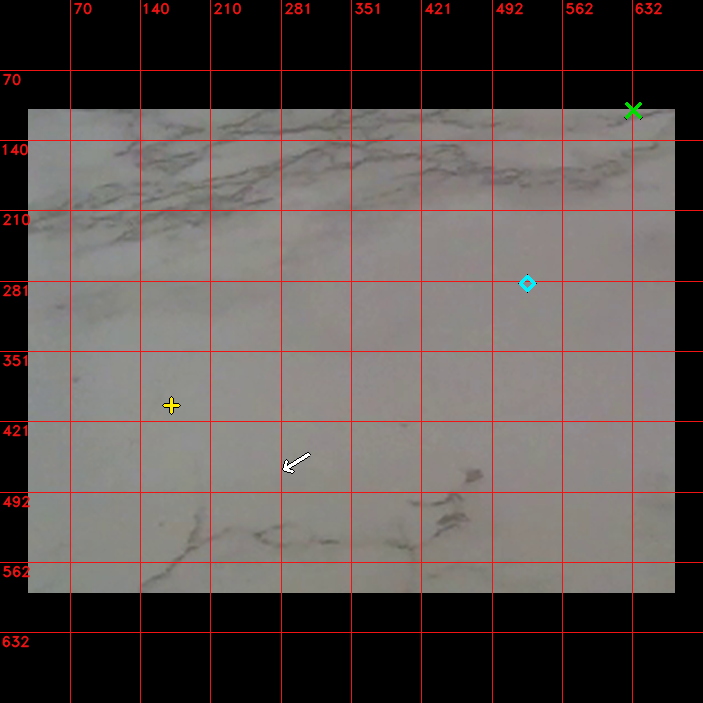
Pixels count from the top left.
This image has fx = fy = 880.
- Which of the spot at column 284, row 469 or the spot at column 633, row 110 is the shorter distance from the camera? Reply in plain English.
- Of the spot at column 284, row 469 and the spot at column 633, row 110, the camera is closer to the spot at column 284, row 469.
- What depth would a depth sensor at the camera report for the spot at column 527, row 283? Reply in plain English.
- From where the picture was taken, the spot at column 527, row 283 is about 20.0 centimeters away.
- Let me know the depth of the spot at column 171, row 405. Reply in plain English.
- In camera coordinates, the spot at column 171, row 405 has a depth of 19.2 centimeters.
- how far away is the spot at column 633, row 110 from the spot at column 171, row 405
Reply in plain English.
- The spot at column 171, row 405 and the spot at column 633, row 110 sit about 14.6 centimeters from each other.
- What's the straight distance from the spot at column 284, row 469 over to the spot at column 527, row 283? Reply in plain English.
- The spot at column 284, row 469 and the spot at column 527, row 283 are 7.0 centimeters apart.
